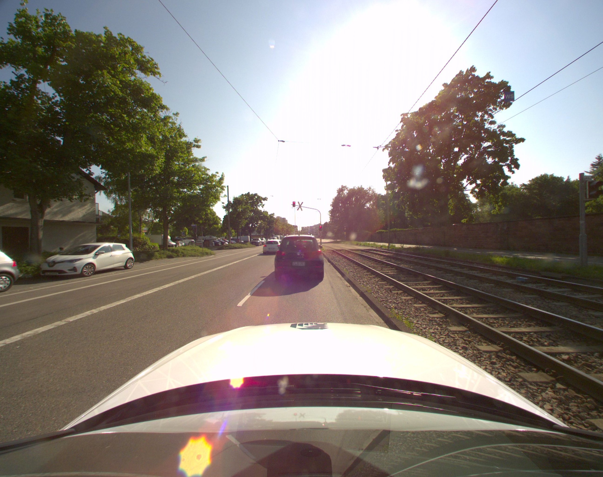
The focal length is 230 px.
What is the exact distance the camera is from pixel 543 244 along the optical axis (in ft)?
44.3

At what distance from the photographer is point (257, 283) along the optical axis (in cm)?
767

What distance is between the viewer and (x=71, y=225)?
19.1m

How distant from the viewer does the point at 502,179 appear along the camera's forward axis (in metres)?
21.2

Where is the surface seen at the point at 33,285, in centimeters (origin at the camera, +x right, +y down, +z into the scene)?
(-1069, 187, 885)

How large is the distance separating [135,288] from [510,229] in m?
21.5

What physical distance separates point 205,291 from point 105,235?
29.4m

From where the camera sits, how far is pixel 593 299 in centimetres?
528

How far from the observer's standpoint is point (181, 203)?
22.8 metres

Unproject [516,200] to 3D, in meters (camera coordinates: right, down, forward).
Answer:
(59.55, -10.14, 63.83)

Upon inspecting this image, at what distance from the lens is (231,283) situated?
7.66 meters

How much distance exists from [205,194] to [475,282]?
21.6 metres

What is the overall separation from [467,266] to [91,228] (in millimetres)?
28915

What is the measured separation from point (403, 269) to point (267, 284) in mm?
6290

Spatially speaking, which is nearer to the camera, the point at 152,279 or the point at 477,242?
the point at 152,279

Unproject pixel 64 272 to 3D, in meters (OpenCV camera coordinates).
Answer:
(-10.73, 1.54, 10.04)

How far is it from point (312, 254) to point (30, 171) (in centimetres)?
1255

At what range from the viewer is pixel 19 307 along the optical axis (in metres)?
5.50

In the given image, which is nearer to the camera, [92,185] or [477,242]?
[477,242]

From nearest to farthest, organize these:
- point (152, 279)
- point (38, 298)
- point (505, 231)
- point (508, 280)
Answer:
point (38, 298) < point (508, 280) < point (152, 279) < point (505, 231)

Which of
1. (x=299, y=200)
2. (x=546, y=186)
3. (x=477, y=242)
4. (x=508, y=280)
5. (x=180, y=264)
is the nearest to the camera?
(x=508, y=280)

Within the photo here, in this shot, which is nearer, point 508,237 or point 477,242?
point 508,237

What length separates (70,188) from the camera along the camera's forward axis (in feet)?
38.3
